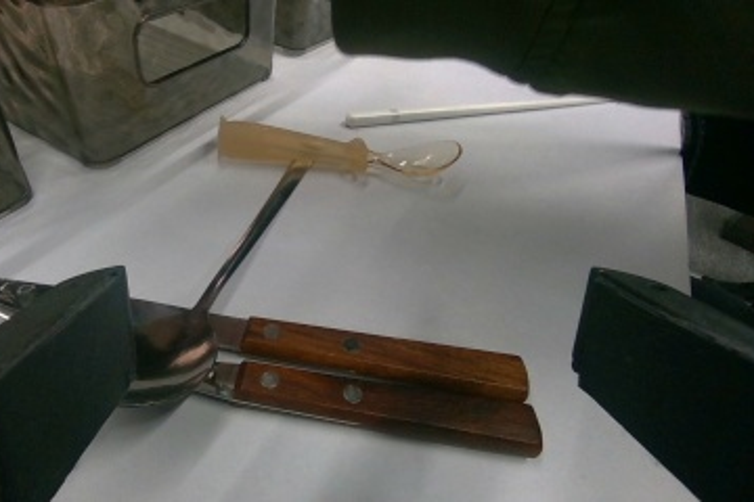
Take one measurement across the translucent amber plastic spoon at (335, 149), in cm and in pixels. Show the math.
True span ≈ 13.5 cm
Edges: (218, 139), (455, 161)
Span in pixels = √((455 − 218)² + (161 − 139)²) = 238 px
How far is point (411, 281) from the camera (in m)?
0.20
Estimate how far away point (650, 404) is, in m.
0.07
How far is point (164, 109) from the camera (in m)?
0.24
